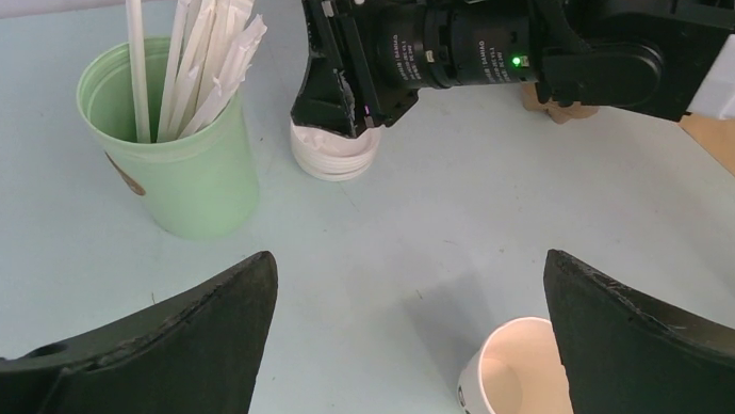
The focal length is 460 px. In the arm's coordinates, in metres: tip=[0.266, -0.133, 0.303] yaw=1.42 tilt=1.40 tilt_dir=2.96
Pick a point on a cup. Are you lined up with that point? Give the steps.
Cup: pixel (191, 176)
Going straight down, the gripper lands at: (354, 387)
Offset right in the image ≈ -0.139 m
Offset up in the image ≈ 0.135 m
Image right, in the arm's axes = (cos(yaw), sin(yaw)) = (cos(1.42), sin(1.42)) = (0.150, 0.989)
Image up, in the arm's axes = (-sin(yaw), cos(yaw)) = (-0.989, 0.150)
Move = offset right · image right + offset up · image up = -0.139 · (0.150, 0.989) + 0.135 · (-0.989, 0.150) = (-0.154, -0.117) m
Target = tip + move = (0.266, -0.133) + (-0.154, -0.117) = (0.112, -0.250) m
Length of the move = √((-0.154)² + (-0.117)²) = 0.193 m
Lined up (within 0.02 m)? 0.193 ≥ 0.02, so no
